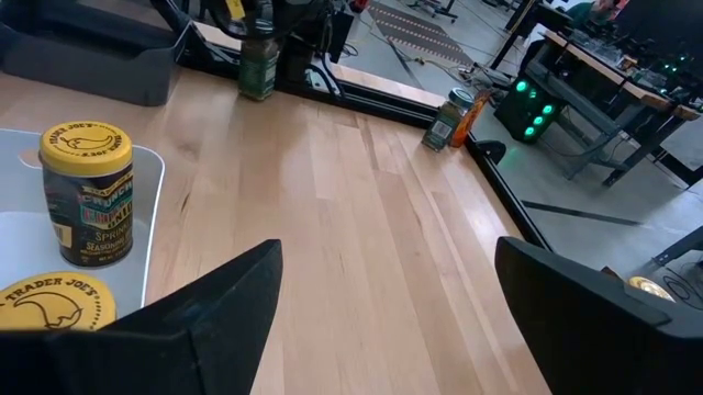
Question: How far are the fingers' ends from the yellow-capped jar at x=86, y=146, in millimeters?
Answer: around 221mm

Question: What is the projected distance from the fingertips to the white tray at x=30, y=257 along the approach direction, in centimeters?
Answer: around 14.1cm

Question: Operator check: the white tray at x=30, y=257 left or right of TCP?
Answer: left

